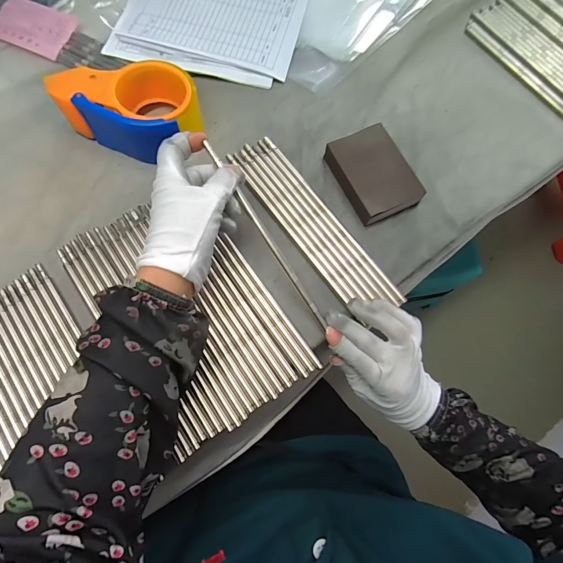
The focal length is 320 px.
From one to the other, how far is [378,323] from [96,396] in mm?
225

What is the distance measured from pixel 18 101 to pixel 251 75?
277 millimetres

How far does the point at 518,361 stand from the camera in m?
1.503

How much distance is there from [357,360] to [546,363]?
1592mm

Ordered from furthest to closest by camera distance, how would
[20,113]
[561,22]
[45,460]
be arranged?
[561,22] > [20,113] > [45,460]

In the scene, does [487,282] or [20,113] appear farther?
[487,282]

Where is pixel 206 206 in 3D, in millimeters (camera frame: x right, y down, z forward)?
(-56, -56, 242)

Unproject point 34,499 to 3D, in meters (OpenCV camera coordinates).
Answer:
(-0.132, 0.117, 0.173)

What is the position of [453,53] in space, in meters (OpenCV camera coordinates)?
(0.227, -0.301, 0.427)

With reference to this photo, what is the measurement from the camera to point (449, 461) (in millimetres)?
314

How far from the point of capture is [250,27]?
0.417 metres

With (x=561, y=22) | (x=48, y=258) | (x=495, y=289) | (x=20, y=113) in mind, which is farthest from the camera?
(x=495, y=289)

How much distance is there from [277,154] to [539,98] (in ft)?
1.155

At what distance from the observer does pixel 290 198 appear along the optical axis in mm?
356

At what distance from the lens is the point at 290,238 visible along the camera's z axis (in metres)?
0.344

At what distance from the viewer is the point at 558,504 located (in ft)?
0.883

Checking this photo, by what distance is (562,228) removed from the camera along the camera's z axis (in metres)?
1.197

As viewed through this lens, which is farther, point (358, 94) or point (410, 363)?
point (358, 94)

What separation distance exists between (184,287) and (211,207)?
64 mm

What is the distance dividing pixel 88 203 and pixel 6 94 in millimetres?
186

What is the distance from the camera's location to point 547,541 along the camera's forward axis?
26.3 cm

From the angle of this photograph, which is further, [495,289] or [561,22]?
[495,289]

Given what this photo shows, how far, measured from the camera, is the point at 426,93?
1.326 feet
